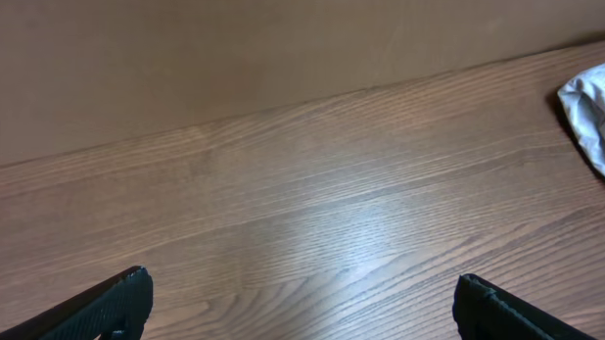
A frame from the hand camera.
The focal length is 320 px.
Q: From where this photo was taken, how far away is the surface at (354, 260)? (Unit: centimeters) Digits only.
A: 42.2
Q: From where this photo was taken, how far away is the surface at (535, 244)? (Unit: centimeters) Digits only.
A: 42.4
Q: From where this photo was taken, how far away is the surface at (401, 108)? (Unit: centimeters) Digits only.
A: 49.4
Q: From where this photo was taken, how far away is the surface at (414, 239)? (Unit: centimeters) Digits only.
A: 43.0
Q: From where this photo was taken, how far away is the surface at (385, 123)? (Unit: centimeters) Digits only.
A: 48.6
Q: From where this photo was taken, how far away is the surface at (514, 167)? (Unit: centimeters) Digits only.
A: 46.0
